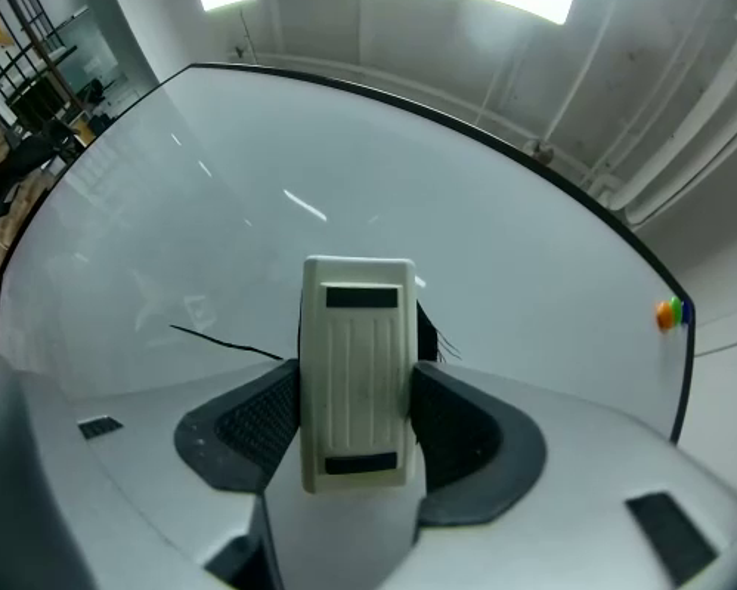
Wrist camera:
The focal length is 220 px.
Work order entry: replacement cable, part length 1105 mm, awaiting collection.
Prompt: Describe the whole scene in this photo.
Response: A gripper with two dark, textured fingers holds a pale rectangular object with black strips near its ends, in front of a large whiteboard with a dark frame. A few small, colourful round items sit at the board's right edge. Bright lights and pipes are visible along the ceiling, and some cluttered furniture or equipment is at the upper left.

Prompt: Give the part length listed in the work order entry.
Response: The listed part length is 1105 mm.

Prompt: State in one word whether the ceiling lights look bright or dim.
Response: Bright

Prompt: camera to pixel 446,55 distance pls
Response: Around 1207 mm.

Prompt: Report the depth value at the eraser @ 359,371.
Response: About 96 mm.

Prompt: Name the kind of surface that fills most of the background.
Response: A whiteboard

